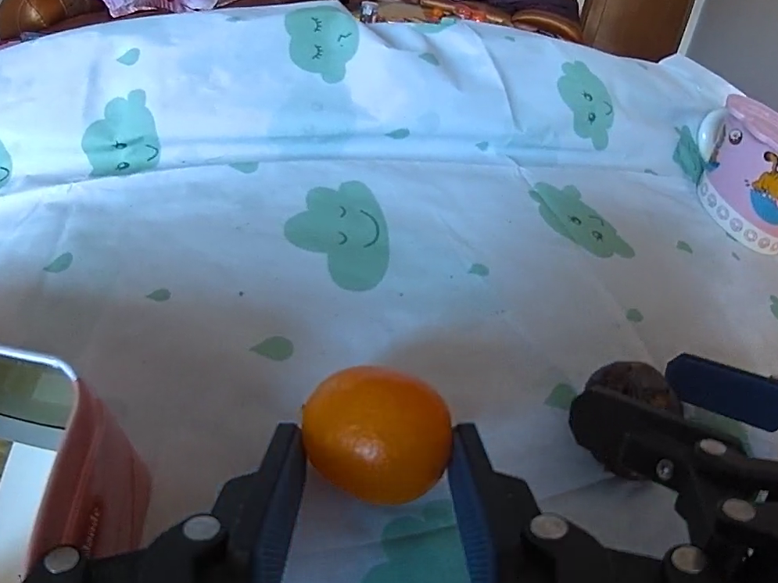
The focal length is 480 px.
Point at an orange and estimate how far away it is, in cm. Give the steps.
Position in the image: (374, 425)
Endpoints: (302, 435), (450, 435)
Apparent span = 450 - 302 = 148 px
True span ≈ 3.6 cm
Distance = focal length · true span / apparent span = 480 · 3.6 / 148 = 11.7 cm
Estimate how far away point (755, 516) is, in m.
0.063
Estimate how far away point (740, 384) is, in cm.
13.6
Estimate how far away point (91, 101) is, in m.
0.205
